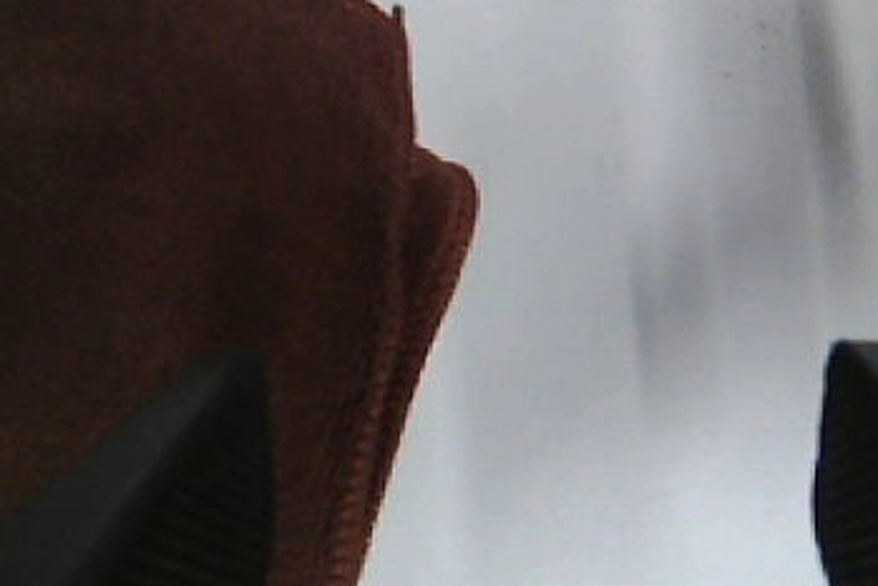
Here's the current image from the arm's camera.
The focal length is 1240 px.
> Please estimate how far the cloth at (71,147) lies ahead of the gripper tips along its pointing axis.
approx. 2.7 inches
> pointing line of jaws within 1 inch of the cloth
no
